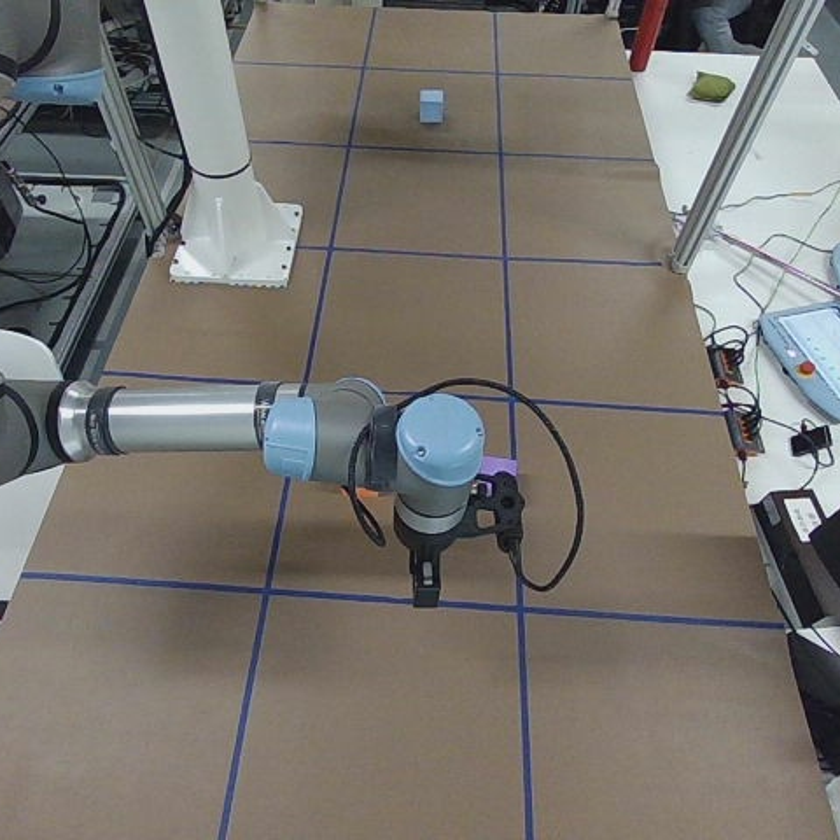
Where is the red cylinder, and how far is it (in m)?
(648, 28), 2.026 m
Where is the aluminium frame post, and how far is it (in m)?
(788, 32), 1.018 m
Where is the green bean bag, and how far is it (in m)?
(709, 86), 2.018 m
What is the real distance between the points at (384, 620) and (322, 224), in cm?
94.2
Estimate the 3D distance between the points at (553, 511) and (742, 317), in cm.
77.7
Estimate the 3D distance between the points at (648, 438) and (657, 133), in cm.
119.1
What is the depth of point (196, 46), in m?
1.063
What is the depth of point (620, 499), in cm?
111.6
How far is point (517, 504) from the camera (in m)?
0.676
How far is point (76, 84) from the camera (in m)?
0.659
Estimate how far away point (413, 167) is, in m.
1.663
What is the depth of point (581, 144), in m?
1.725
